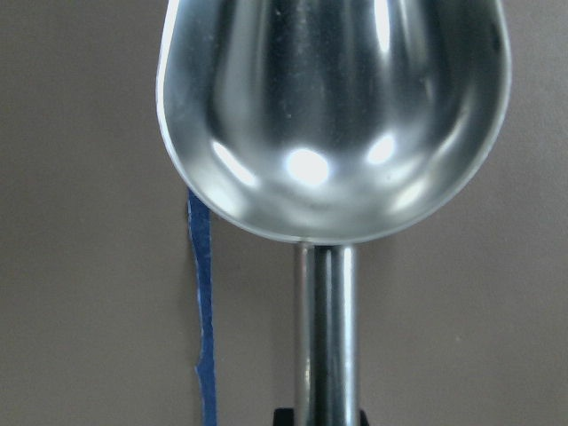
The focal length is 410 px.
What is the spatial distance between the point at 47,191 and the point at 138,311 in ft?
0.23

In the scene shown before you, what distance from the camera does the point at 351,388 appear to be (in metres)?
0.11

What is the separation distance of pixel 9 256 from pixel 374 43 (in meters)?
0.19

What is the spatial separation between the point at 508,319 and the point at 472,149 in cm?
10.9

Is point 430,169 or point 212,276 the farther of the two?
point 212,276

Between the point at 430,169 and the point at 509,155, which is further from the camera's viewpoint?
the point at 509,155

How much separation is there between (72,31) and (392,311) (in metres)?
0.20

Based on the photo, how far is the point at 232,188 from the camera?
132mm

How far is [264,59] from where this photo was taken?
0.456 feet

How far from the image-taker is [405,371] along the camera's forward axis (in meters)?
0.20

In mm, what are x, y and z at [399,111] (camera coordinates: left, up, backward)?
(-39, 34, -138)

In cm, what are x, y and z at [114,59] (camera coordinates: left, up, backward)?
(7.8, 6.9, -18.6)

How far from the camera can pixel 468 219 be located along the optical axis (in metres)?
0.19

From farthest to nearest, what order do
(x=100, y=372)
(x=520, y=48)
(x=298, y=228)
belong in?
(x=100, y=372)
(x=520, y=48)
(x=298, y=228)

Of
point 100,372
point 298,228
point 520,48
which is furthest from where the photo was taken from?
point 100,372

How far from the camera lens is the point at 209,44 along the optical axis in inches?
5.34

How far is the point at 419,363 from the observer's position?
0.20 meters

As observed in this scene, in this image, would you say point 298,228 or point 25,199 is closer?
point 298,228

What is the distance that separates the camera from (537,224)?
192mm

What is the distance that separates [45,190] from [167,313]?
0.08m

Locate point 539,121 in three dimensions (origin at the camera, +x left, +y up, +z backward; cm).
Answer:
(-11.6, 4.1, -18.6)

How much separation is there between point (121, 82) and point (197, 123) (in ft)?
0.25

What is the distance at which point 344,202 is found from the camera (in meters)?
0.13
